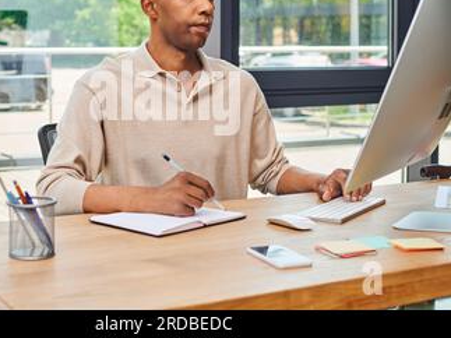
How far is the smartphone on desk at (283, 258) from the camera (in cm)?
138.4
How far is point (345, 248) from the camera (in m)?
1.446
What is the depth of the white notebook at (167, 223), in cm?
165.4
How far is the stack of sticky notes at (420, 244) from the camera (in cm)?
149.1
